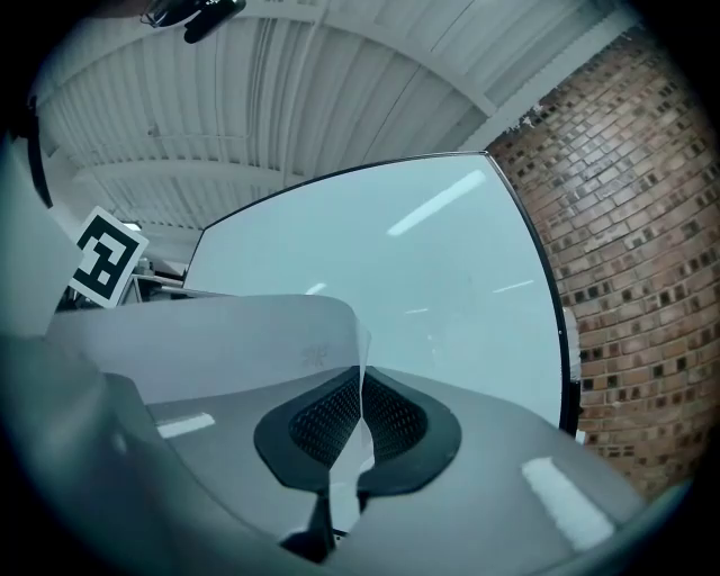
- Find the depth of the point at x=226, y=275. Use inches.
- 17.2 in.
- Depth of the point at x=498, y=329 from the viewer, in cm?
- 21.3 cm.
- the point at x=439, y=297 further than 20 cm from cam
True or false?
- True.
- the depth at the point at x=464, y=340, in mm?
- 225 mm.
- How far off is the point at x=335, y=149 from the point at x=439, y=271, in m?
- 1.716 m.
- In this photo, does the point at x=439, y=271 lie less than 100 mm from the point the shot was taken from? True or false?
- False.
